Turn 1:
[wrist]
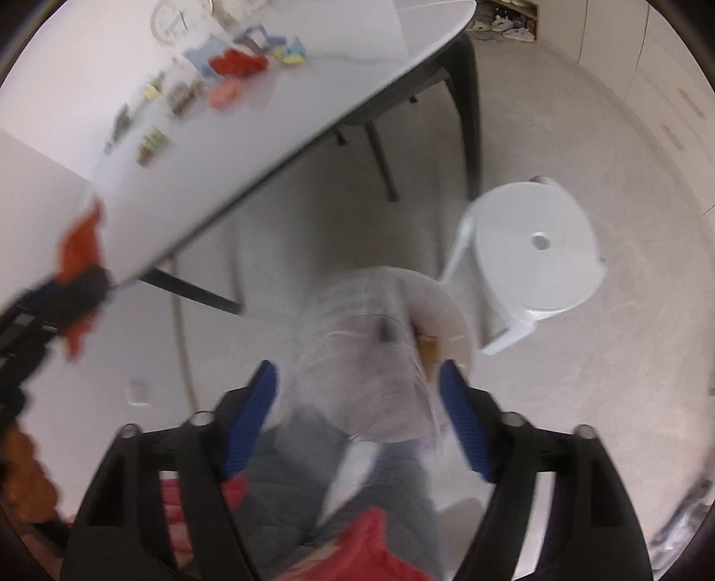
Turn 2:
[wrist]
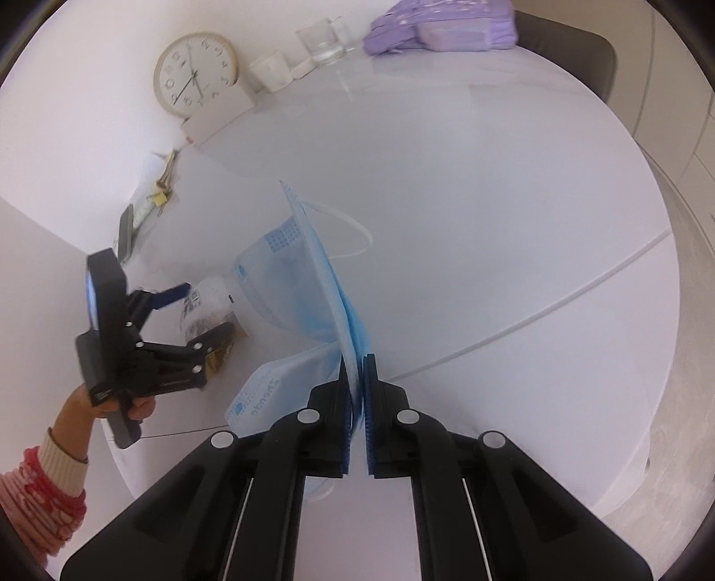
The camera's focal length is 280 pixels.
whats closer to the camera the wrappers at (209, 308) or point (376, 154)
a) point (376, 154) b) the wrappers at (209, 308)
b
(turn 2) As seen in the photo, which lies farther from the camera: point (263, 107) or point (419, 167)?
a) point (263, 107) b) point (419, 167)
a
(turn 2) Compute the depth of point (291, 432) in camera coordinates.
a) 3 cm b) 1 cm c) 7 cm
c
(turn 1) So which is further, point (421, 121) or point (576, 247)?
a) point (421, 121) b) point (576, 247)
a
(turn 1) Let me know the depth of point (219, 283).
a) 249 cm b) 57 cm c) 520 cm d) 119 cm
d
